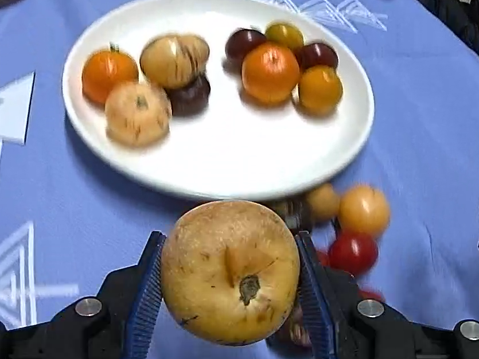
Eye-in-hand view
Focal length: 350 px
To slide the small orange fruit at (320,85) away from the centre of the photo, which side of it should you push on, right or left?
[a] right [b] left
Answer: [b] left
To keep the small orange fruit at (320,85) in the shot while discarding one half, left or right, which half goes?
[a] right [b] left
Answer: [b] left
